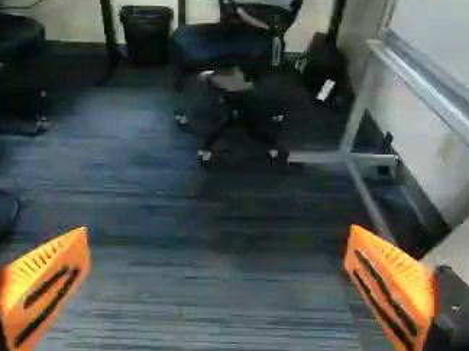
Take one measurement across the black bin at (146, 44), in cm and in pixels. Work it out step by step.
Physical span ≈ 40.8 cm
Opposite edges: (146, 6), (146, 65)
Span in the image = 65 − 6 = 59 px
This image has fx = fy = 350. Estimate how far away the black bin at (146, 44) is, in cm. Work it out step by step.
Depth = focal length × physical span ÷ span in the image = 350 × 40.8 ÷ 59 = 242.0 cm
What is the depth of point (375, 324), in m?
1.096
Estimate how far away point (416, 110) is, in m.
1.540
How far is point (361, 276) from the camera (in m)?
0.167
